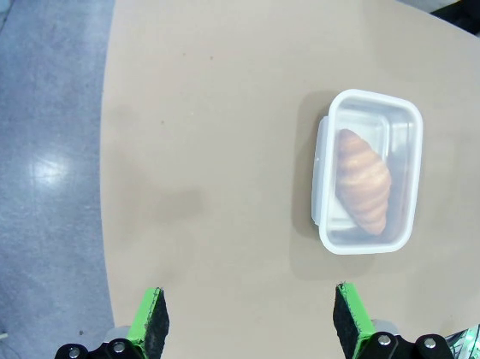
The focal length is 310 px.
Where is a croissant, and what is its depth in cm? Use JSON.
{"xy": [364, 180], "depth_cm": 41.5}
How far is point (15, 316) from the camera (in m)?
1.17
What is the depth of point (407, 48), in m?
0.39
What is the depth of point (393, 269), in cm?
46.1
